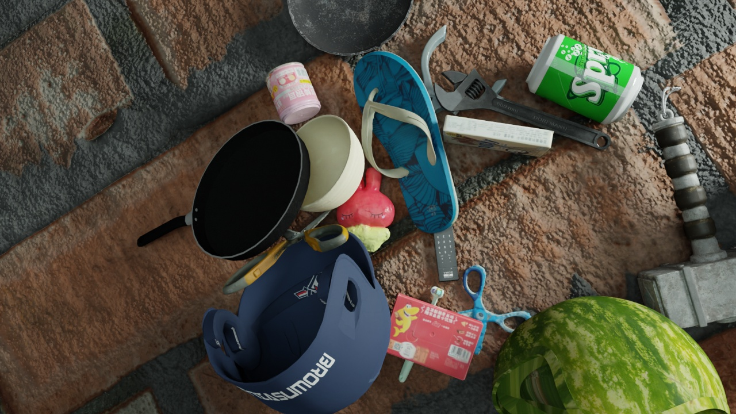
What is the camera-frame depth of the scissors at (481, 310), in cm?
79.5
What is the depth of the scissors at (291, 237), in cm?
74.3
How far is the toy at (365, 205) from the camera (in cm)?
81.1
